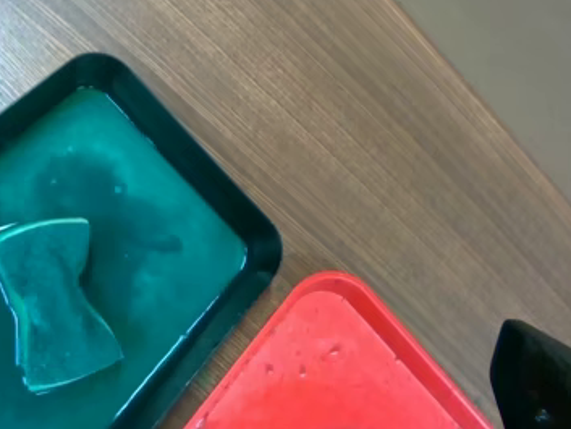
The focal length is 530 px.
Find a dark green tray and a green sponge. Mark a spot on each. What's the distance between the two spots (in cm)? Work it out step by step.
Dark green tray: pixel (178, 230), depth ~ 36.1 cm
Green sponge: pixel (67, 347), depth ~ 29.0 cm
Difference in the image plane ~ 7.8 cm
Depth difference = 36.1 - 29.0 = 7.1 cm
Total distance = sqrt(difference in the image plane**2 + depth difference**2) = sqrt(7.8**2 + 7.1**2) = 10.5 cm
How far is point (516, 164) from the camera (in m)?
0.52
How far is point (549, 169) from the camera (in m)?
0.53
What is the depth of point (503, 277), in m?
0.48
